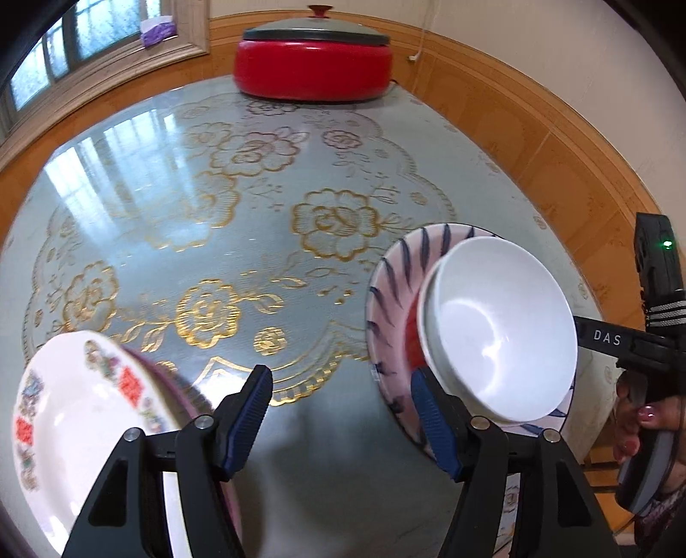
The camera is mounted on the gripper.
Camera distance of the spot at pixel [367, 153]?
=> roughly 12.6 inches
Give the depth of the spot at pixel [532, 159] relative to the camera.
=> roughly 31.6 inches
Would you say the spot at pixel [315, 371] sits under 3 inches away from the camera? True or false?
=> false
